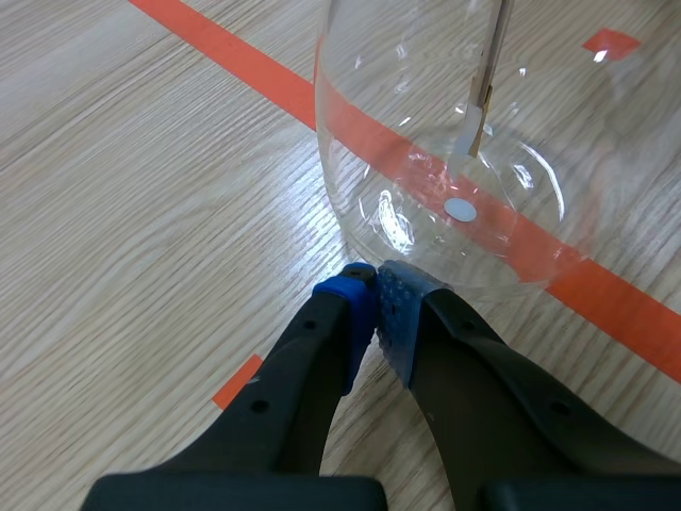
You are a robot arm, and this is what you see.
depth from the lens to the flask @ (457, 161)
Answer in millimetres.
Approximately 166 millimetres.
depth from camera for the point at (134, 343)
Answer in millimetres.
149 millimetres from the camera.
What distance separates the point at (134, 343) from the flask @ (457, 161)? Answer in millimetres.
Somewhere around 140 millimetres.
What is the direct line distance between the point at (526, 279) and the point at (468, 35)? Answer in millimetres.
~131 millimetres
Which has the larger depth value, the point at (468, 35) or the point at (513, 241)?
The point at (468, 35), I'd say.
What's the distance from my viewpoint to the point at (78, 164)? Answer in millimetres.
Looks like 194 millimetres.
